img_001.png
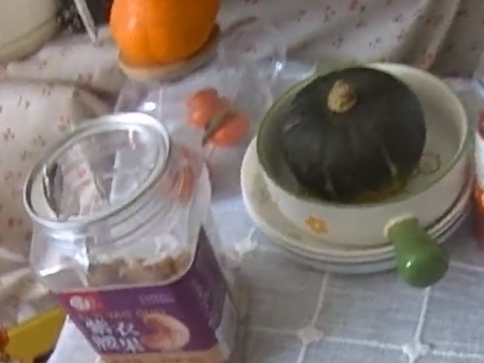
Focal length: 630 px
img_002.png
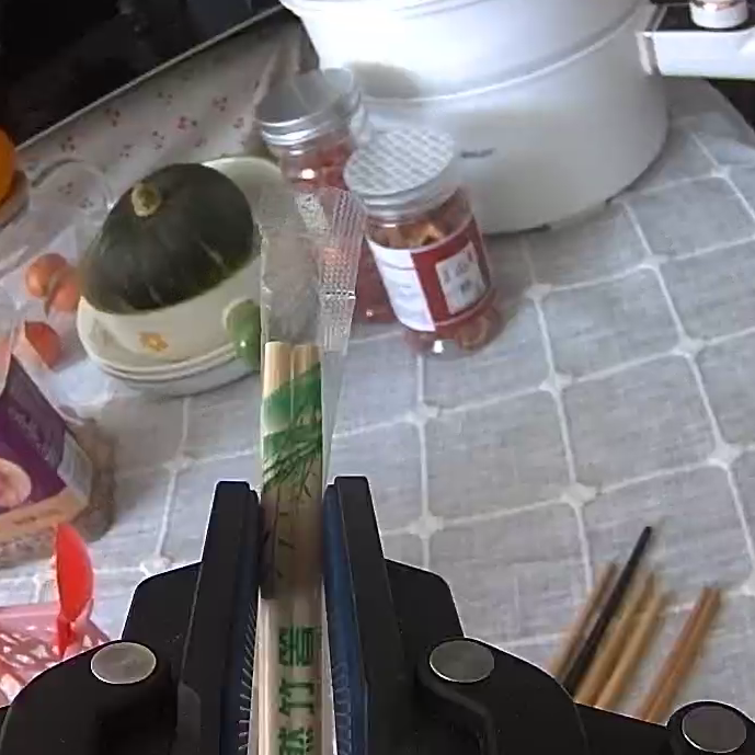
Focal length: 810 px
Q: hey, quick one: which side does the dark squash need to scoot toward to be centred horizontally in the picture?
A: right
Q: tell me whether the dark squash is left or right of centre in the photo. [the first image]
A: right
